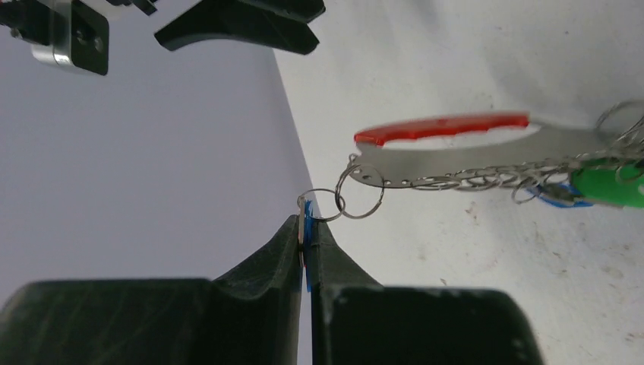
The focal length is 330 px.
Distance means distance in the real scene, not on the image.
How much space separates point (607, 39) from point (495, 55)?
70mm

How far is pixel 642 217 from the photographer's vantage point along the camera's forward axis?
0.184 metres

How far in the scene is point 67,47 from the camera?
19.7cm

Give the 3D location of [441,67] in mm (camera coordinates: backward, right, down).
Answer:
(-290, 108, -106)

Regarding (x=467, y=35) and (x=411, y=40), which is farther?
(x=411, y=40)

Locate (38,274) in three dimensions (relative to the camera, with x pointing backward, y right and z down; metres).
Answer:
(-0.471, -0.409, 0.128)

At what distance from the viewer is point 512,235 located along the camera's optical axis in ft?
0.857

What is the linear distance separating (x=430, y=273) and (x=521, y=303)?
0.345ft

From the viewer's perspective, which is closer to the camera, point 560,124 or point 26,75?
point 560,124

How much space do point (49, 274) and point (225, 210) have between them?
26.9 centimetres

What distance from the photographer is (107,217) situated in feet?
1.698

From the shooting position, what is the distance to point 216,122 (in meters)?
0.620

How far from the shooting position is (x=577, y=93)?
199 mm

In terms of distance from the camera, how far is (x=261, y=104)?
66.4cm

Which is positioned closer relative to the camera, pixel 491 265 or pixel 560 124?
pixel 560 124

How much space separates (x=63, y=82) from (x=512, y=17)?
0.638 meters

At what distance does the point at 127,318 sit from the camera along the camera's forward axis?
0.101ft
